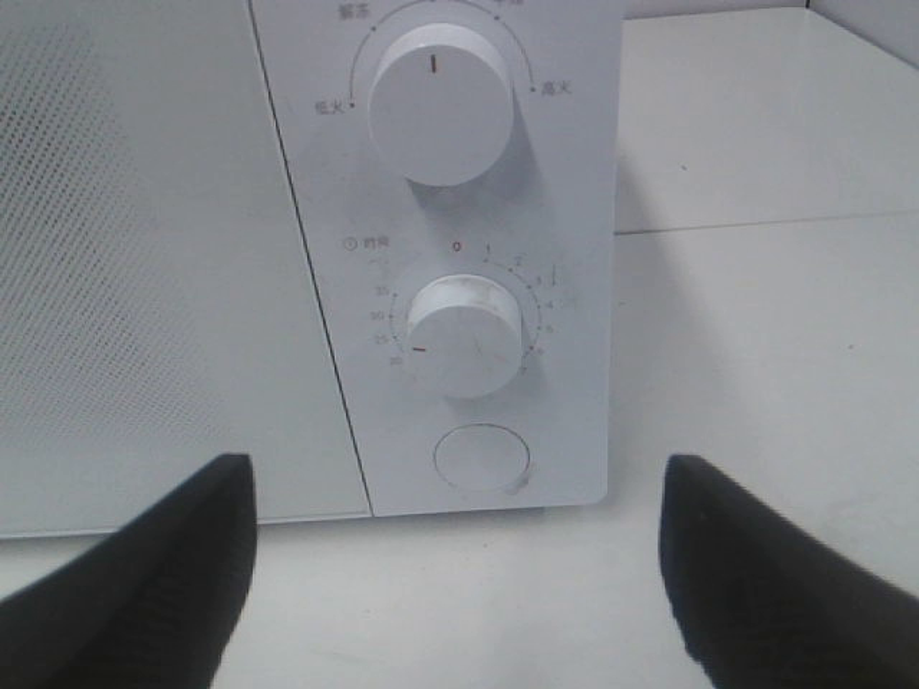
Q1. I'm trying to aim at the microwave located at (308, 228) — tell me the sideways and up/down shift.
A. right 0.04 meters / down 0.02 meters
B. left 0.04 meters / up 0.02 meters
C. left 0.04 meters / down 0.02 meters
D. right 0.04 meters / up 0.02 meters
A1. B

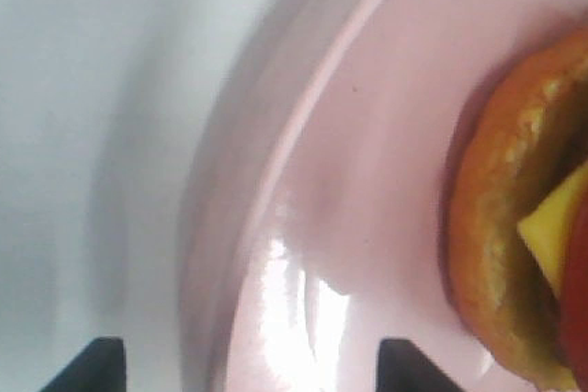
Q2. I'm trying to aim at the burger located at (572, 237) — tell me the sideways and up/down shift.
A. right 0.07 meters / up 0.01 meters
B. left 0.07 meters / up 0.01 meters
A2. A

